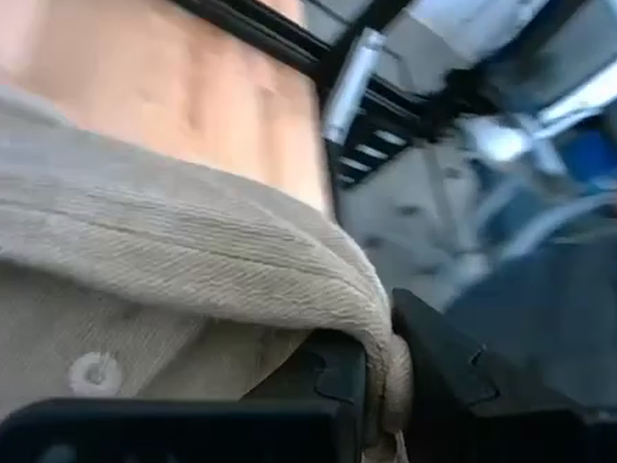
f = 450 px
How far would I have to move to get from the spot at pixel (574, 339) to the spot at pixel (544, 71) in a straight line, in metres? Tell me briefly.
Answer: From the spot at pixel (574, 339) to the spot at pixel (544, 71) it is 2.452 metres.
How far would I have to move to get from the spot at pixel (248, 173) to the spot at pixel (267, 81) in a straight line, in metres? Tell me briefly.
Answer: From the spot at pixel (248, 173) to the spot at pixel (267, 81) it is 0.168 metres.
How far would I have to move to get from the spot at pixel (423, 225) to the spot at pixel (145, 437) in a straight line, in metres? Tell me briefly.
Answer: From the spot at pixel (423, 225) to the spot at pixel (145, 437) it is 2.348 metres.
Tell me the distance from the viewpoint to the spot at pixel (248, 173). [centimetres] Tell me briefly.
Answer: From the lens, the spot at pixel (248, 173) is about 49.6 centimetres away.
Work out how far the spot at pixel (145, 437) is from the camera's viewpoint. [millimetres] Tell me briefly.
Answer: The depth of the spot at pixel (145, 437) is 36 millimetres.
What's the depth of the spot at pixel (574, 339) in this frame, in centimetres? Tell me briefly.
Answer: The distance from the camera to the spot at pixel (574, 339) is 66.7 centimetres.
